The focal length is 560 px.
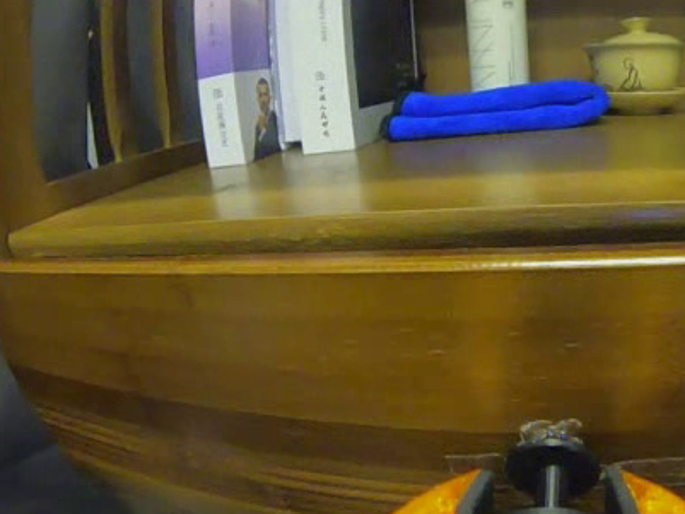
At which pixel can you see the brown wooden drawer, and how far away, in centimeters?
(585,359), 13.4 centimeters

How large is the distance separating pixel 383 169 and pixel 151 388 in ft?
0.465

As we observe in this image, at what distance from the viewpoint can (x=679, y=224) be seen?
0.400 feet

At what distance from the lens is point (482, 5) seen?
34.2cm

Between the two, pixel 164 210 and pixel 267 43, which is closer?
pixel 164 210

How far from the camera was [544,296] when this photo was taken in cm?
13.4

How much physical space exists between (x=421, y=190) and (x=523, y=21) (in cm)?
24.8

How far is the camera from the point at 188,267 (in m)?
0.184

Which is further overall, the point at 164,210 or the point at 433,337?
the point at 164,210

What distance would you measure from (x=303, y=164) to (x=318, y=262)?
145 mm

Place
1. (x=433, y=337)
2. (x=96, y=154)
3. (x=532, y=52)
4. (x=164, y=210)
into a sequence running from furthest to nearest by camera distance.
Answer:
(x=532, y=52) > (x=96, y=154) > (x=164, y=210) > (x=433, y=337)

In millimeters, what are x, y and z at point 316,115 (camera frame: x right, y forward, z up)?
(-20, 329, 95)

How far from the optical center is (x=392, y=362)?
158 mm

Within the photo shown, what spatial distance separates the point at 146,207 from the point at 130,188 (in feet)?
0.293

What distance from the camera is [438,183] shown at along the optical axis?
0.192 m

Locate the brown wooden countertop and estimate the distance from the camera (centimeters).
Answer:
[585, 197], 14.6 centimeters

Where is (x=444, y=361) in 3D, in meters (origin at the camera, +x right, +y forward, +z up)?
(0.027, 0.151, -0.033)

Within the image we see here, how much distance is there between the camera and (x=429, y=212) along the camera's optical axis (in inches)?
6.10

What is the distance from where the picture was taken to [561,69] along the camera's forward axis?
0.423m
